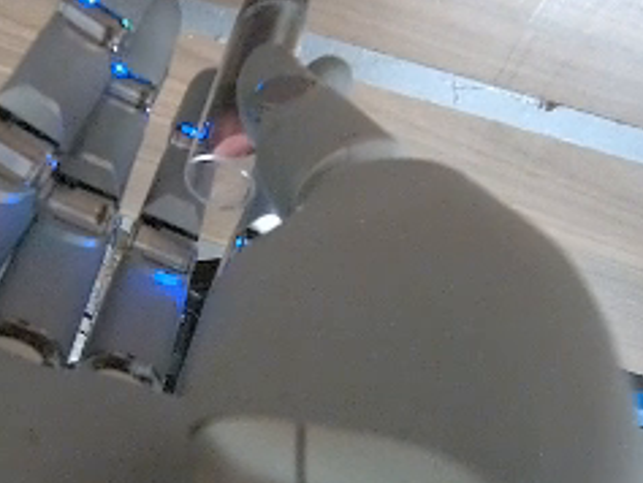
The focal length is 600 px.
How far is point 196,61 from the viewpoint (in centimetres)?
23.2

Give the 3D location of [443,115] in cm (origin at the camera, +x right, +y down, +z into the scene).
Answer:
(4.3, -4.4, 23.4)

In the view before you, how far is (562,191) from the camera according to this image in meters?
0.27

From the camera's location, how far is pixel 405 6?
0.19m

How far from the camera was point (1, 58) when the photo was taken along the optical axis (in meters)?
0.26

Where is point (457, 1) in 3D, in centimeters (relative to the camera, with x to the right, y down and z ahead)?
(3.7, -6.4, 18.1)

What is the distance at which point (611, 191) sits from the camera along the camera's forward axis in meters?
0.26

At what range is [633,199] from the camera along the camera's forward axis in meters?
0.27

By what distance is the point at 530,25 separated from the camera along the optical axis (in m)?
0.19

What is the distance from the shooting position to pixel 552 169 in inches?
10.06

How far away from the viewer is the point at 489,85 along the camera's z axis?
0.21 meters
